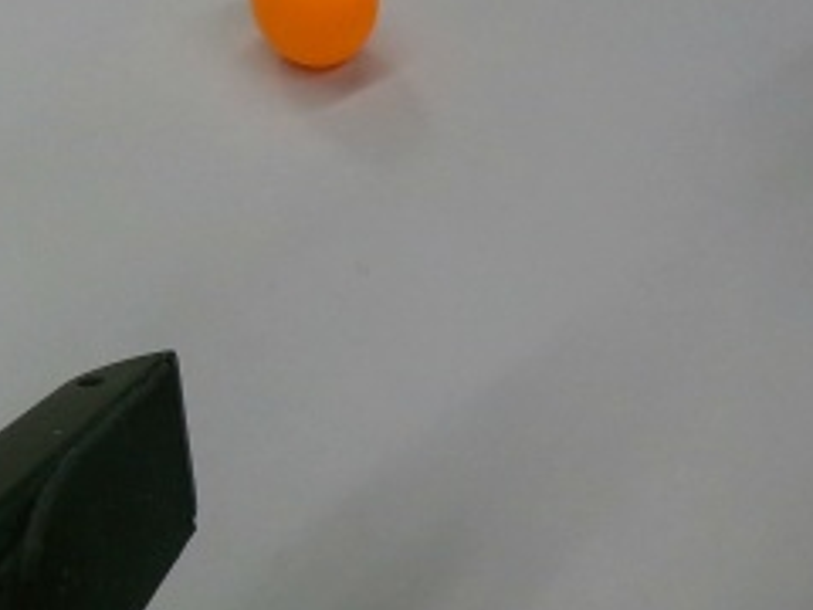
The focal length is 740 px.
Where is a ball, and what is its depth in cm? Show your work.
Position in the image: (316, 8)
Edges: (255, 16), (377, 16)
Apparent span = 377 - 255 = 122 px
True span ~ 3.7 cm
Distance from the camera = focal length * true span / apparent span = 740 * 3.7 / 122 = 22.4 cm
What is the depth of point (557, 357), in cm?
19.8
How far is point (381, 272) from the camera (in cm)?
20.5
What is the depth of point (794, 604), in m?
0.17
